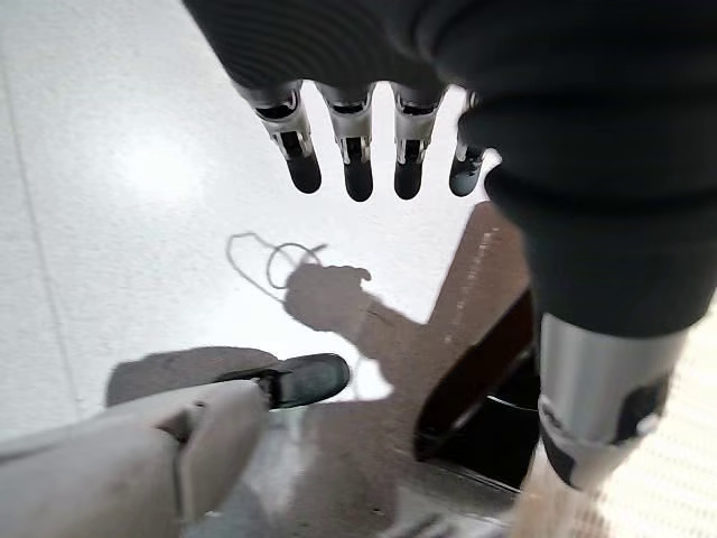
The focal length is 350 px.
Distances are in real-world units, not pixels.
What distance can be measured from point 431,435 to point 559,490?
0.37 metres

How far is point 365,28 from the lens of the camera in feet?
0.21

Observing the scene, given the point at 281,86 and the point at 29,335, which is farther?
the point at 29,335

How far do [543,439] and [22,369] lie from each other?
1.969ft

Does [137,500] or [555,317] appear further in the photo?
[137,500]

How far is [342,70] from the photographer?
0.08 meters

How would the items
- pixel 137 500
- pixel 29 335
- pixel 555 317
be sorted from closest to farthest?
1. pixel 555 317
2. pixel 137 500
3. pixel 29 335

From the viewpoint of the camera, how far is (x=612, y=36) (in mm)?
43

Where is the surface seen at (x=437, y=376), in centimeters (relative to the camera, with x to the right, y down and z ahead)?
(11.3, 13.7, 55.6)

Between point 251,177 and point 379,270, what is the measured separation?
0.24 meters

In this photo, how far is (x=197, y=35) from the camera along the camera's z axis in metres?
0.55

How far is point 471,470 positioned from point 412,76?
0.59m

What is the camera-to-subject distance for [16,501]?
15.2 cm

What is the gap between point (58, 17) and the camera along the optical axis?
1.669 feet

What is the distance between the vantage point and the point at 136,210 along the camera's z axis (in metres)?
0.49

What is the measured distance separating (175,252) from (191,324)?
0.342 feet

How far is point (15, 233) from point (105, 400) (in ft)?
0.83

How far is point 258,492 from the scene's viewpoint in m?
0.49

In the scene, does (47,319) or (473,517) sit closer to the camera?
(47,319)

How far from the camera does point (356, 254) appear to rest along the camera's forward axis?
0.55 meters

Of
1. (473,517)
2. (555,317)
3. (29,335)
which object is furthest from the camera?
(473,517)

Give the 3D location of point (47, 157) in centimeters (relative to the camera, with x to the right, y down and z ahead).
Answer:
(-43.9, -18.2, 48.2)

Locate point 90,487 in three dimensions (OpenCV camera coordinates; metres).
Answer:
(-0.138, 0.098, 0.174)
